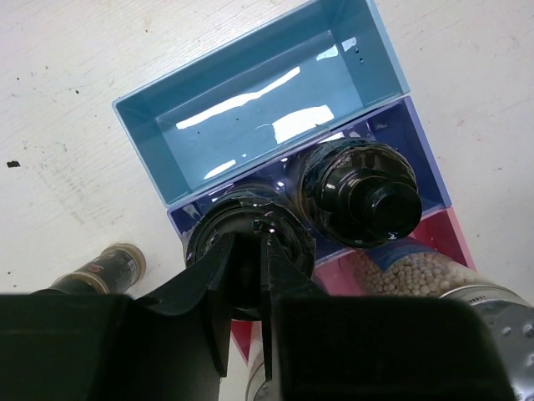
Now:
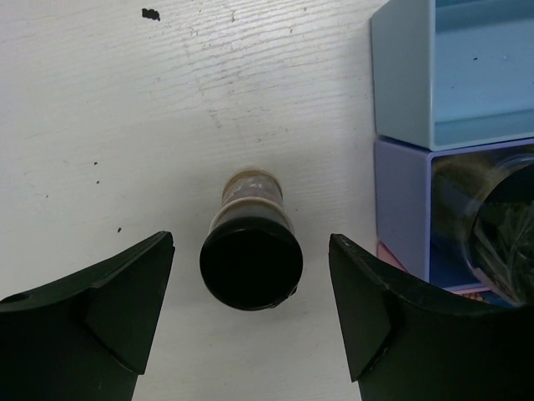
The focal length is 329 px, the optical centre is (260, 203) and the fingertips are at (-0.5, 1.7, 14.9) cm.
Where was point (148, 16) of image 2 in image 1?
[12, 166]
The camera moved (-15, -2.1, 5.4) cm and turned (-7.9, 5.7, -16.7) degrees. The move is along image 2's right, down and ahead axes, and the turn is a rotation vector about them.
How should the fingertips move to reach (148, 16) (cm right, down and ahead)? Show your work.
In image 1: (12, 166)
Lens distortion: small
Corrected for the turn = (12, 166) rotated by (7.9, -5.7, 16.7) degrees = (-24, 29)
Disparity in x = -24 - 148 = -172 px
Pixels from centre = -24 - 260 = -284 px
Depth = (focal length * move right - pixels from centre * move ahead) / disparity = (329 * (-15) - (-284) * 5.4) / (-172) = (-4935 - (-1533.6)) / (-172) = -3401.4 / (-172) = 19.8 cm
Right of the camera ~ -6.9 cm
Down from the camera ~ -11.4 cm
From the fingertips = (right, down, depth) - fingertips = (-6.9, -11.4, 19.8) - (-0.5, 1.7, 14.9) = (-6.4, -13.1, 4.9) cm
If I closed now, would that point be between the fingertips? no
